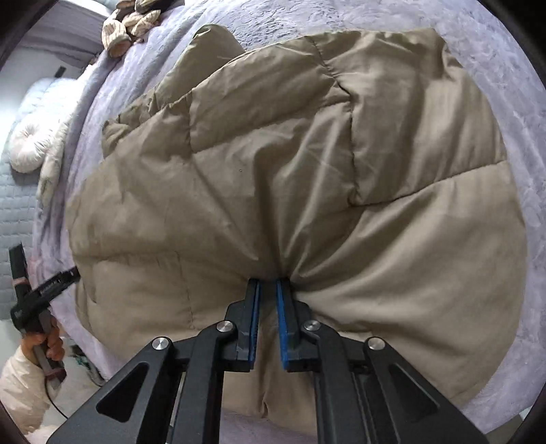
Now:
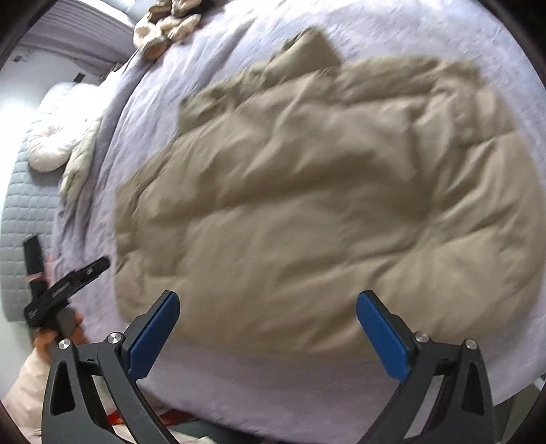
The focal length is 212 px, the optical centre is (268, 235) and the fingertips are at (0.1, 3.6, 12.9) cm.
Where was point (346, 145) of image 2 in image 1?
[174, 220]
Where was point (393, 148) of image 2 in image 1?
[229, 221]
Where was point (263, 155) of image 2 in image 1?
[117, 221]
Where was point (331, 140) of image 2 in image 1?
[162, 212]
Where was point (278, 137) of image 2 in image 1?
[127, 199]
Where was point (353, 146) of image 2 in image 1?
[180, 222]
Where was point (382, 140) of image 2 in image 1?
[217, 210]
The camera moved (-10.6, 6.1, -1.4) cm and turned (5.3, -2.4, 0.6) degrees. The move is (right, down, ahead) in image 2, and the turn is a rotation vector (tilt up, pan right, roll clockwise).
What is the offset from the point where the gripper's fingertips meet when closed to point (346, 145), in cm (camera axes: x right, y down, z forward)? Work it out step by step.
Same point in image 1: (174, 220)
Lens distortion: too large to triangulate
Depth by eye: about 12.7 cm
Right of the camera: about 5.3 cm
Down from the camera: about -6.1 cm
Offset = (right, down, depth) - fingertips = (5.3, -6.1, 12.7) - (0.1, 3.6, 12.9) = (5.2, -9.7, -0.2) cm
Would closing now pinch that exact spot? no
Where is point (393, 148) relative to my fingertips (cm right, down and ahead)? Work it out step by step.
Same point in image 1: (229, 221)
Lens distortion: too large to triangulate
Depth by eye: about 11.7 cm
Right of the camera: about 8.5 cm
Down from the camera: about -5.9 cm
Offset = (right, down, depth) - fingertips = (8.5, -5.9, 11.7) - (0.1, 3.6, 12.9) = (8.4, -9.5, -1.2) cm
Would closing now pinch that exact spot? no
